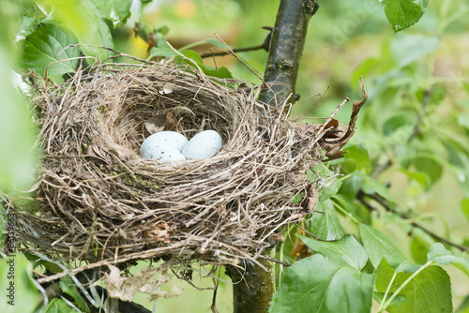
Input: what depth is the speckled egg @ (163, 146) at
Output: 37.7cm
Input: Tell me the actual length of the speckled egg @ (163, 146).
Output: 2.8cm
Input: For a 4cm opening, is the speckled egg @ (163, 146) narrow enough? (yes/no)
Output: yes
